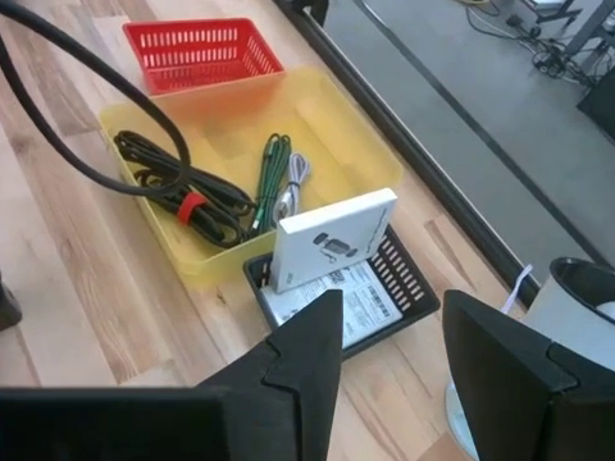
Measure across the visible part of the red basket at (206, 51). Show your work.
Physical span ≈ 14.9 cm
Edge pixels: (138, 59), (260, 37)
Span in the image = sqrt((260 - 138)^2 + (59 - 37)^2) = 124 px
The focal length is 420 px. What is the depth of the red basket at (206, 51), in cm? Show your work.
Distance = focal length * physical span / span in the image = 420 * 14.9 / 124 = 50.5 cm
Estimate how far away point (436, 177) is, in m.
0.548
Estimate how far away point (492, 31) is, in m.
2.838
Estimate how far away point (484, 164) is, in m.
2.046
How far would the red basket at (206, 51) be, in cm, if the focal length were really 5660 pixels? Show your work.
Distance = focal length * physical span / span in the image = 5660 * 14.9 / 124 = 680.1 cm
